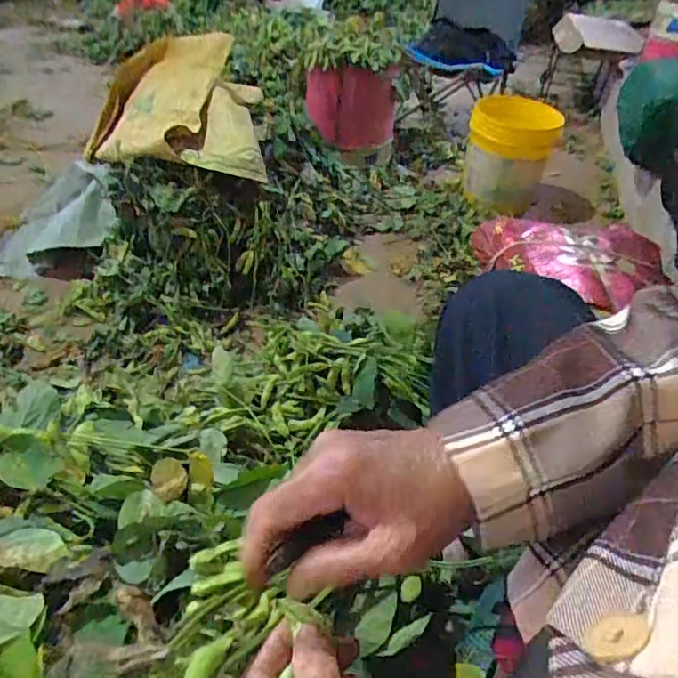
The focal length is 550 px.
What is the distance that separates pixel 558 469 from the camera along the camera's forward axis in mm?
274

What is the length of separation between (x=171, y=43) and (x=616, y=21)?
1302mm

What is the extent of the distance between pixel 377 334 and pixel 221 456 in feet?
1.361

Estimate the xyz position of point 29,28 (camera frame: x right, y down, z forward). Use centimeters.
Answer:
(-102.9, -103.1, 184.3)

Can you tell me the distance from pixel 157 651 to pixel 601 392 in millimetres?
290

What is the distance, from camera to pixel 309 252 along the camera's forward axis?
4.136 feet

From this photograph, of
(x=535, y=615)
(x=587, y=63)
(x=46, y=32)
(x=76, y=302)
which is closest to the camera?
(x=535, y=615)

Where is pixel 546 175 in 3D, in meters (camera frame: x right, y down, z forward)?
(0.716, -0.563, 1.911)

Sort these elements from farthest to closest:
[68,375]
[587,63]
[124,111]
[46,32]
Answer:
[587,63] → [46,32] → [124,111] → [68,375]

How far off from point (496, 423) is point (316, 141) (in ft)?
3.971

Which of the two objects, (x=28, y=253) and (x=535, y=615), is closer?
(x=535, y=615)

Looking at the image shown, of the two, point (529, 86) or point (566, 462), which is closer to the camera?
point (566, 462)

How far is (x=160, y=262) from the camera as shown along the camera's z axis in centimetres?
112.0

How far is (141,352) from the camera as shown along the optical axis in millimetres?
1050

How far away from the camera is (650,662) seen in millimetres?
162

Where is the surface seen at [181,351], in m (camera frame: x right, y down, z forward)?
(-0.304, 0.025, 1.073)

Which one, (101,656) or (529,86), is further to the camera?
(529,86)

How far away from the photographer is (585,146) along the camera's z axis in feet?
6.879

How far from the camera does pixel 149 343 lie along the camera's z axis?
1066 mm

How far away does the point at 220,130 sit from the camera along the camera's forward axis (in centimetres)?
109.4

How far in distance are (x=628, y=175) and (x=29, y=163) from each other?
5.650 feet

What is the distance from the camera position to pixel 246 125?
1149 mm

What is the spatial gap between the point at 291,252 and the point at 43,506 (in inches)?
33.77
